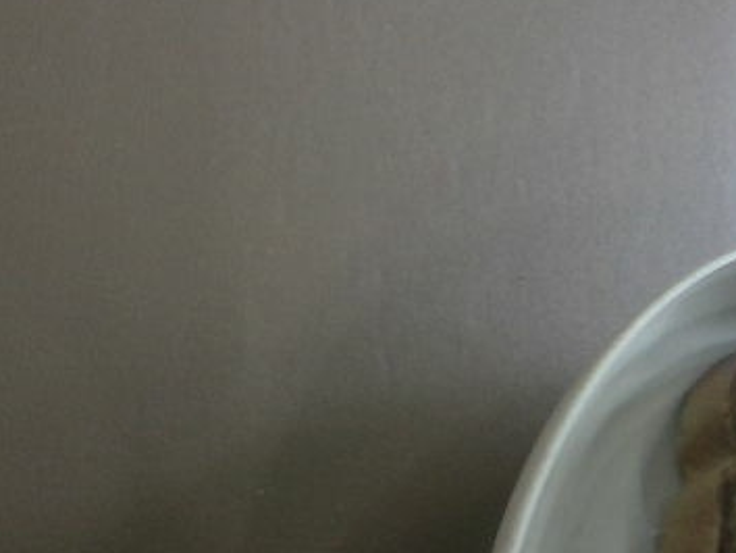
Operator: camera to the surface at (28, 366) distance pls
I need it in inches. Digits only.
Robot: 6.2
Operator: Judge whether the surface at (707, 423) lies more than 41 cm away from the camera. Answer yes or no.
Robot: no
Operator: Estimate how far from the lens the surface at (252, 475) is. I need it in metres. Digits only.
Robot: 0.166
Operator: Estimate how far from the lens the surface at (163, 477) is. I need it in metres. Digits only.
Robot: 0.161
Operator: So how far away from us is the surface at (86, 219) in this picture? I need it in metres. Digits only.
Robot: 0.166
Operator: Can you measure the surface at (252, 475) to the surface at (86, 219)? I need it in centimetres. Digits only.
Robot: 5.2
